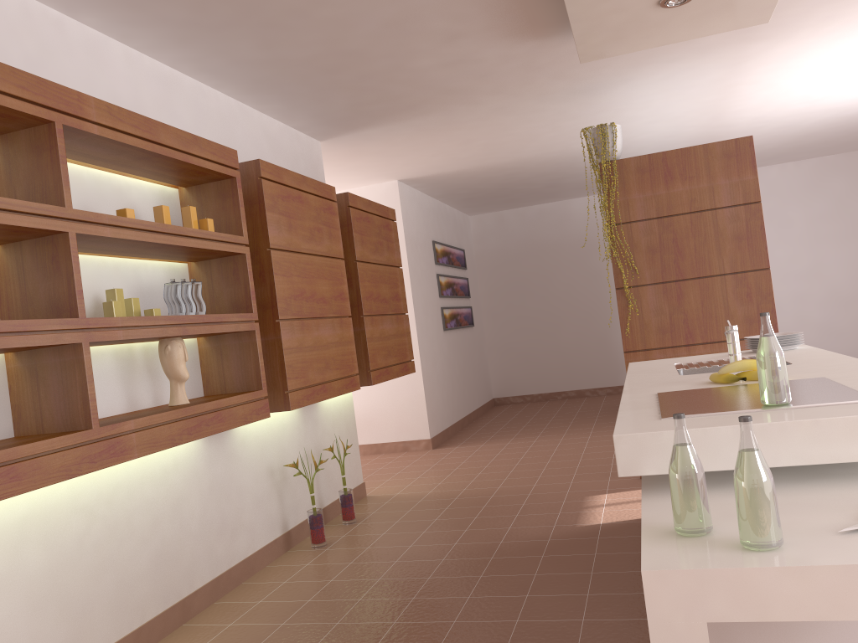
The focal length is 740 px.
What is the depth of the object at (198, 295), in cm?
309.9
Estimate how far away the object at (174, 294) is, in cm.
301.0
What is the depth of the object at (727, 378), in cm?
245.7
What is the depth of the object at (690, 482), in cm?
143.4
